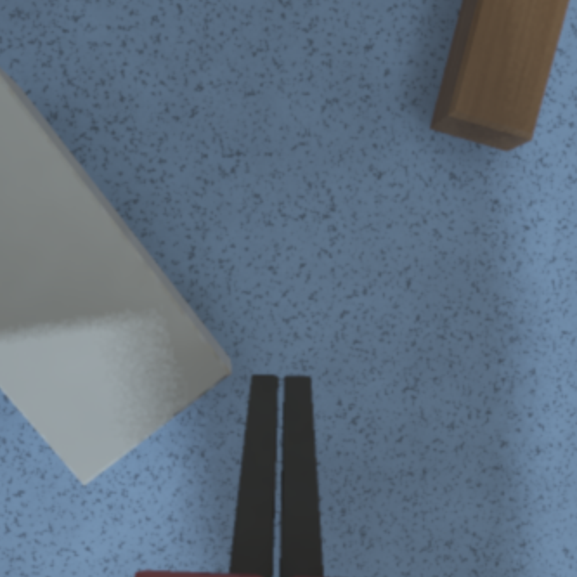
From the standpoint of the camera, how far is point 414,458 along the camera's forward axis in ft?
0.454

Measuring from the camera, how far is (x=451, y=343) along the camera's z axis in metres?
0.140

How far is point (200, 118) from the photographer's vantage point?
0.423ft

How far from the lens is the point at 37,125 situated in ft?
0.333

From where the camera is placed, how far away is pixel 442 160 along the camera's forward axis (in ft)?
0.455

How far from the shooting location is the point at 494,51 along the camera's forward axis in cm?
12.7

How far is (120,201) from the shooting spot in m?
0.126

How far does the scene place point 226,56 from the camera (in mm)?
130
